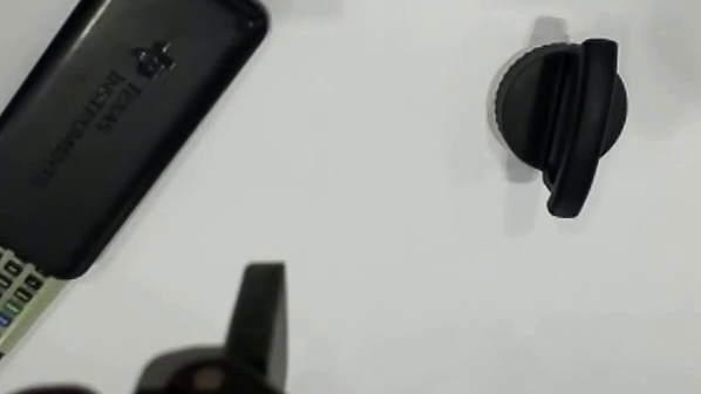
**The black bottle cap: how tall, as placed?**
It stands 2.8 inches high.

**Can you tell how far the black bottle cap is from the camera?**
Looks like 17.8 inches.

